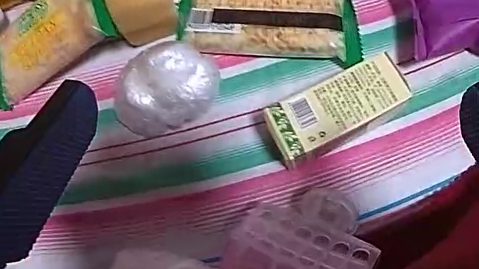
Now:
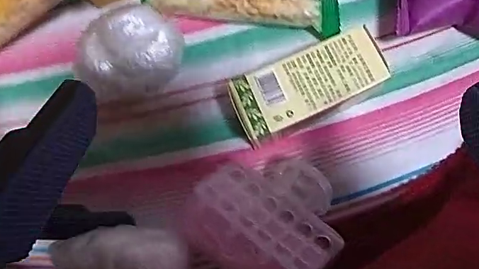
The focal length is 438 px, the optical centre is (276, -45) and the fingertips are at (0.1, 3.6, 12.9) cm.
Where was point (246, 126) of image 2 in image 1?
[283, 148]
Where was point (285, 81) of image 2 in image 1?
[316, 105]
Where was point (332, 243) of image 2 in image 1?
[370, 254]
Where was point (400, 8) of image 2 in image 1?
[417, 36]
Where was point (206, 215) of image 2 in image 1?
[249, 255]
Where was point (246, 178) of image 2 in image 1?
[276, 217]
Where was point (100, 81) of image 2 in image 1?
[142, 114]
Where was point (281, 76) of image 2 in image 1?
[313, 101]
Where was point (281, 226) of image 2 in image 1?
[319, 249]
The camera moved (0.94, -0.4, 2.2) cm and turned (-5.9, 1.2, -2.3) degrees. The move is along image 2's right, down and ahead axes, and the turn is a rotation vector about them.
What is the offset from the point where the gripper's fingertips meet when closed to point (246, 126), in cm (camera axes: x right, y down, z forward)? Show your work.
In image 1: (283, 148)
Lens distortion: too large to triangulate
Depth by eye ≈ 18.6 cm
Right of the camera ≈ -1.3 cm
Down from the camera ≈ 7.7 cm
Offset = (right, down, depth) − fingertips = (-1.3, 7.7, 18.6) − (0.1, 3.6, 12.9) = (-1.4, 4.1, 5.7) cm
Between the fingers? no
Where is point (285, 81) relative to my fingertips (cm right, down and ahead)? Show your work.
In image 1: (316, 105)
Lens distortion: too large to triangulate
Depth by eye ≈ 19.6 cm
Right of the camera ≈ 0.4 cm
Down from the camera ≈ 5.8 cm
Offset = (right, down, depth) − fingertips = (0.4, 5.8, 19.6) − (0.1, 3.6, 12.9) = (0.3, 2.2, 6.7) cm
Between the fingers? no
